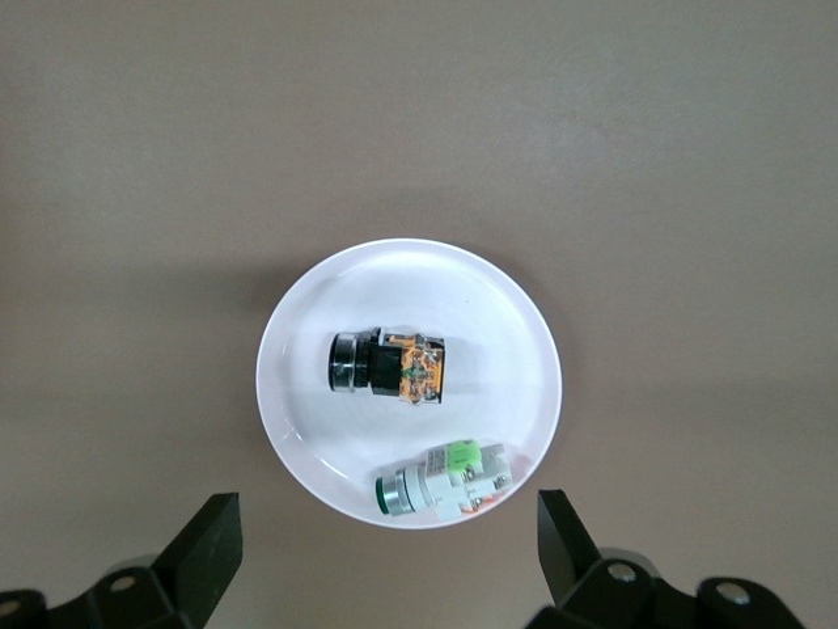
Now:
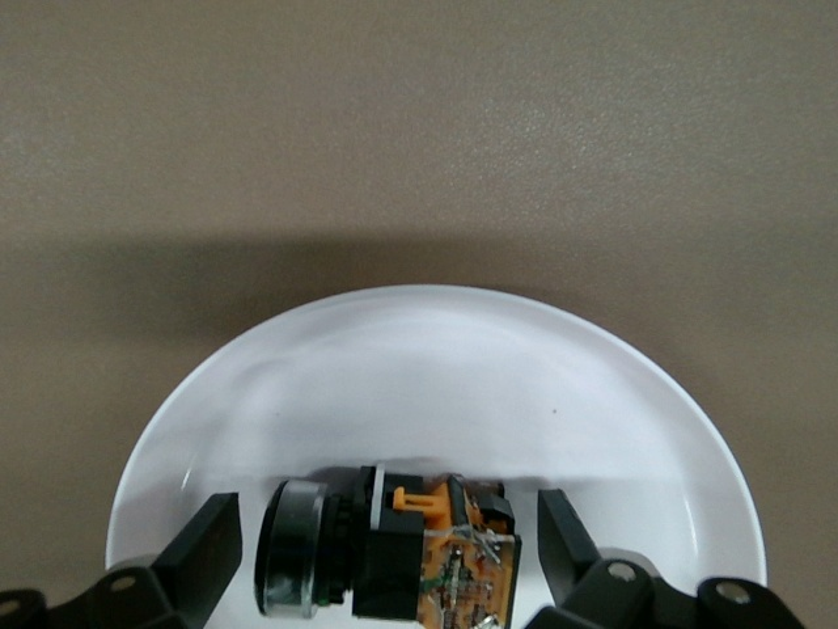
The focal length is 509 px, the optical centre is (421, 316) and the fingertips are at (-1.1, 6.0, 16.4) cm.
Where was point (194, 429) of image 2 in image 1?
[294, 313]
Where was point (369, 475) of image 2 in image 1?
[378, 330]
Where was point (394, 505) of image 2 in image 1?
[389, 340]
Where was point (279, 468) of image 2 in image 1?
[335, 332]
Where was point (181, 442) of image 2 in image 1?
[288, 319]
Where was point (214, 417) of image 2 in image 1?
[303, 307]
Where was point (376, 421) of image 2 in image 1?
[382, 307]
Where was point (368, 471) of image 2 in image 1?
[377, 329]
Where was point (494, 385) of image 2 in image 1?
[438, 289]
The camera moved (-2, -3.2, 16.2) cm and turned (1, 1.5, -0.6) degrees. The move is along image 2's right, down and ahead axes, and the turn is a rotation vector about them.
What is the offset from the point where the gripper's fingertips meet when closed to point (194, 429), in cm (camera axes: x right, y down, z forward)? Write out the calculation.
Same point in image 1: (294, 313)
Lens distortion: small
Without the rotation = (294, 313) rotated by (-1, -1.5, 0.6) degrees = (280, 320)
Parallax in y = 320 − 429 = -109 px
Pixels from centre = 320 − 316 = 4 px
Depth = (focal length × move down − pixels from centre × move ahead) ÷ parallax = (509 × (-3.2) − 4 × 16.2) ÷ (-109) = (-1628.8 − 64.8) ÷ (-109) = -1693.6 ÷ (-109) = 15.5 cm
Right of the camera = (x − centre x) × depth ÷ focal length = (194 − 421) × 15.5 ÷ 509 = -6.9 cm
Down from the camera = (y − centre y) × depth ÷ focal length = (429 − 316) × 15.5 ÷ 509 = 3.4 cm
Offset = (right, down, depth) − fingertips = (-6.9, 3.4, 15.5) − (-1.1, 6.0, 16.4) = (-5.8, -2.6, -0.9) cm
Is that point where the fingertips would close? no
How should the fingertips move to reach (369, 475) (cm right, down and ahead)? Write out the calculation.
Same point in image 1: (378, 330)
Lens distortion: small
Without the rotation = (378, 330) rotated by (-1, -1.5, 0.6) degrees = (364, 338)
Parallax in y = 338 − 475 = -137 px
Pixels from centre = 338 − 316 = 22 px
Depth = (focal length × move down − pixels from centre × move ahead) ÷ parallax = (509 × (-3.2) − 22 × 16.2) ÷ (-137) = (-1628.8 − 356.4) ÷ (-137) = -1985.2 ÷ (-137) = 14.5 cm
Right of the camera = (x − centre x) × depth ÷ focal length = (369 − 421) × 14.5 ÷ 509 = -1.5 cm
Down from the camera = (y − centre y) × depth ÷ focal length = (475 − 316) × 14.5 ÷ 509 = 4.5 cm
Offset = (right, down, depth) − fingertips = (-1.5, 4.5, 14.5) − (-1.1, 6.0, 16.4) = (-0.4, -1.5, -1.9) cm
Is that point where the fingertips would close? maybe
